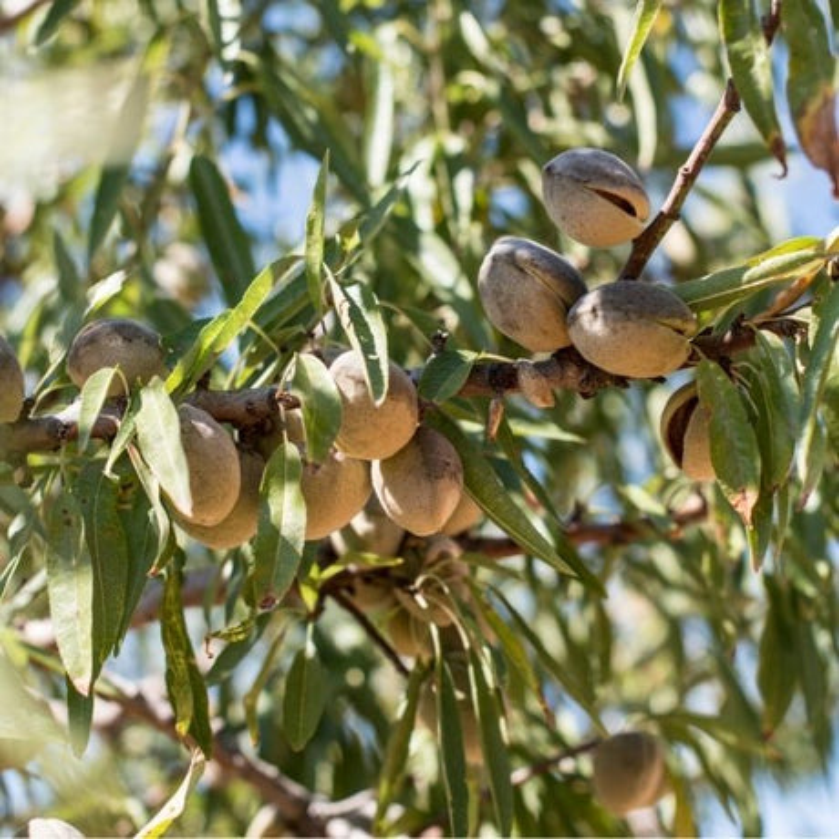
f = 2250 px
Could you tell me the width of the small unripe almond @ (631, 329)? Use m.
about 0.028 m
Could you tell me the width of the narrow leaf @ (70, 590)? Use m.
about 0.013 m
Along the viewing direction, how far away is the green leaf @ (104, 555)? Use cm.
about 67.6 cm
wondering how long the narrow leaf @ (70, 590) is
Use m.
about 0.059 m
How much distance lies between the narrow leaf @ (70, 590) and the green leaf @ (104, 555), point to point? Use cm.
about 2.2 cm
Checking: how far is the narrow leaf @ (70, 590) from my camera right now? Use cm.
about 65.8 cm
